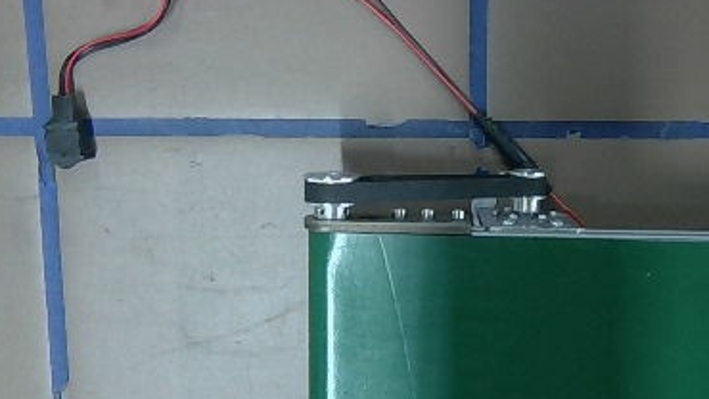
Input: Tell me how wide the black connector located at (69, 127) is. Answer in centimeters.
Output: 2.4 centimetres
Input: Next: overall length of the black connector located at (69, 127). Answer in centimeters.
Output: 3.8 centimetres
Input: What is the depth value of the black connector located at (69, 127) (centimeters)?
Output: 47.1 centimetres
